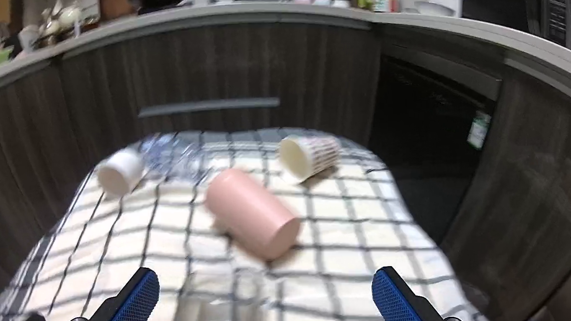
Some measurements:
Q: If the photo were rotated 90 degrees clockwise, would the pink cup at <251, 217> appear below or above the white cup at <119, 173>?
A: below
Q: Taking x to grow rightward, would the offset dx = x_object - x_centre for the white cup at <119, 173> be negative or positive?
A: negative
